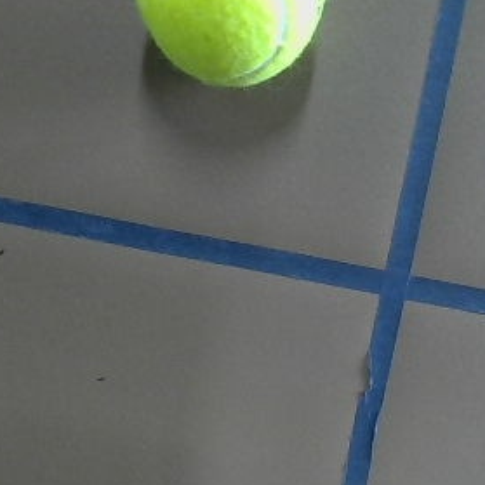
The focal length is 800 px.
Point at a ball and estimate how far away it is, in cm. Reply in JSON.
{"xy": [230, 4], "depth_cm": 26.0}
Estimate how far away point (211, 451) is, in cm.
33.2
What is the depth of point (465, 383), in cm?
32.9
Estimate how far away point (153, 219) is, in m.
0.326
